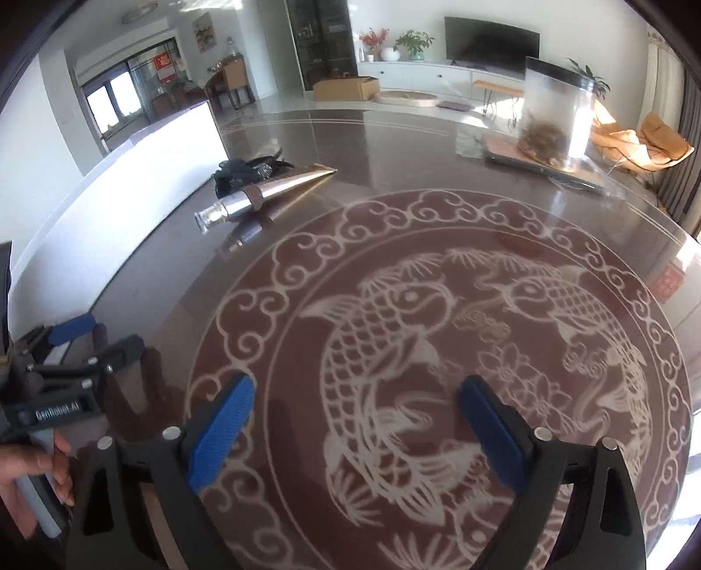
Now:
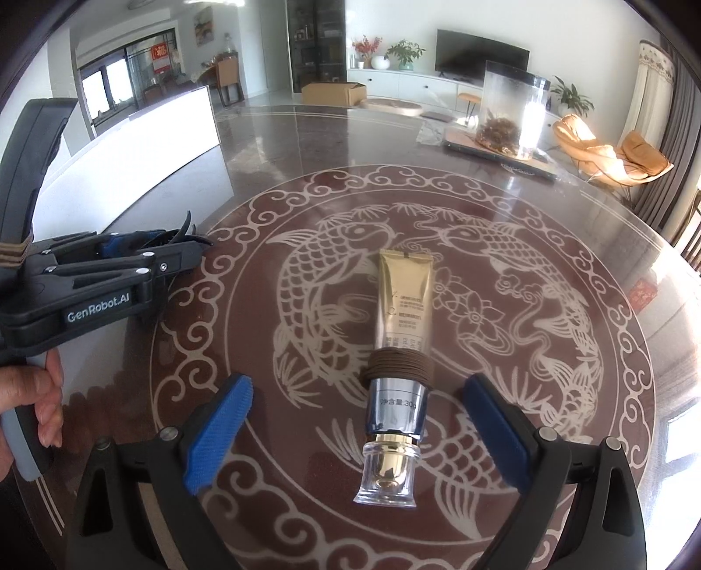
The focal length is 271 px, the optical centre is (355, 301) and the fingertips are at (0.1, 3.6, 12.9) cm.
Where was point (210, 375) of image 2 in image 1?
[257, 489]
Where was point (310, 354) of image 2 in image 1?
[368, 470]
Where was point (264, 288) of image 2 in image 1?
[305, 385]
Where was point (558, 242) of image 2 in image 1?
[618, 284]
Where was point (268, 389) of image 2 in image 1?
[324, 508]
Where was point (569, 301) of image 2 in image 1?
[629, 364]
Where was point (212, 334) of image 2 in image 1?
[252, 442]
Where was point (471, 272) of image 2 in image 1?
[538, 346]
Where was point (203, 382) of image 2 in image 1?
[249, 495]
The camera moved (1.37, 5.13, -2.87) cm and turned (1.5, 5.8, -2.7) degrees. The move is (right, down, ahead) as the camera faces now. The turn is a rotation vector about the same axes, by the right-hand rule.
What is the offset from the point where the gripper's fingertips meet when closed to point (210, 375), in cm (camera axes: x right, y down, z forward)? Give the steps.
Match in image 1: (257, 489)
Lens distortion: too large to triangulate
Depth by eye ≈ 12.1 cm
Right of the camera ≈ -7.5 cm
Down from the camera ≈ 3.8 cm
From the fingertips = (right, down, depth) - fingertips = (-7.5, 3.8, 12.1) - (0.1, 3.6, 12.9) = (-7.6, 0.2, -0.8) cm
Is that point where the fingertips would close? no
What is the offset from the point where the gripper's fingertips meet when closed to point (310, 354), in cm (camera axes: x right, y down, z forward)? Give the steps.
Match in image 1: (368, 470)
Lens distortion: too large to triangulate
Depth by eye ≈ 12.9 cm
Right of the camera = (x - centre x) × depth / focal length = (310 - 355) × 12.9 / 271 = -2.1 cm
Down from the camera = (y - centre y) × depth / focal length = (354 - 301) × 12.9 / 271 = 2.5 cm
From the fingertips = (right, down, depth) - fingertips = (-2.1, 2.5, 12.9) - (0.1, 3.6, 12.9) = (-2.2, -1.1, 0.0) cm
Is that point where the fingertips would close? maybe
